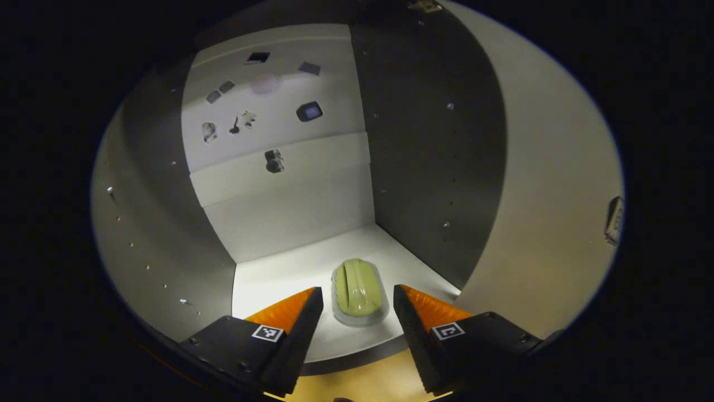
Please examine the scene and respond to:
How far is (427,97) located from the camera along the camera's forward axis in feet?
0.538

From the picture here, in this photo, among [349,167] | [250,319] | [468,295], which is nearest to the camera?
[250,319]

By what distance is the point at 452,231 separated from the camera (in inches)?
7.98

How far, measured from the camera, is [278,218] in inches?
13.13

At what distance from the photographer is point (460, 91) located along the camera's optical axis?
119mm

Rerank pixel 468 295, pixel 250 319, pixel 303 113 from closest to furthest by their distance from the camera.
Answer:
pixel 250 319, pixel 468 295, pixel 303 113

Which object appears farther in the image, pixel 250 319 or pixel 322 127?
pixel 322 127

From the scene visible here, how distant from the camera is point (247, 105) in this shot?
229mm

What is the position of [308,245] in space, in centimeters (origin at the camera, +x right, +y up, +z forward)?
(-10.8, -10.6, 38.1)

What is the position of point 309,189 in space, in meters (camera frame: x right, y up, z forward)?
(-0.092, 0.032, 0.340)

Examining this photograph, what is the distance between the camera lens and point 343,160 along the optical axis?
1.135 feet

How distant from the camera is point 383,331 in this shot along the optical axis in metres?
0.171

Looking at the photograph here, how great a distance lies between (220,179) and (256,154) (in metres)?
0.087

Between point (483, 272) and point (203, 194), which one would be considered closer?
point (483, 272)

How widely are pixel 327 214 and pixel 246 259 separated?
0.744 feet

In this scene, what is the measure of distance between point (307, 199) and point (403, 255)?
0.737ft

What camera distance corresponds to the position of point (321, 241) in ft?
1.284

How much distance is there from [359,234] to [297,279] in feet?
0.600

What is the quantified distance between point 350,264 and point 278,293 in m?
0.142

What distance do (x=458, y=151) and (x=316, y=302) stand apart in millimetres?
218

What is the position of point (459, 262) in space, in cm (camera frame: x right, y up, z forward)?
(13.8, -8.8, 19.7)

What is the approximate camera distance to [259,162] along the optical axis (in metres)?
0.280

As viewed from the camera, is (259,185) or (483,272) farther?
(259,185)
